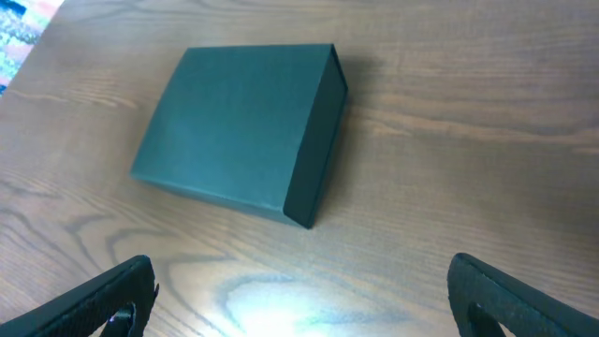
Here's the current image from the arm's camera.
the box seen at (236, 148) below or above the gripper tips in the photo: above
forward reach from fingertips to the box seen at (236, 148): 0.210 meters
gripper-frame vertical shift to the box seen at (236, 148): down: 0.037 meters
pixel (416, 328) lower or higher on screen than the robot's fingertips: lower
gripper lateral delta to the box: left: 0.061 meters
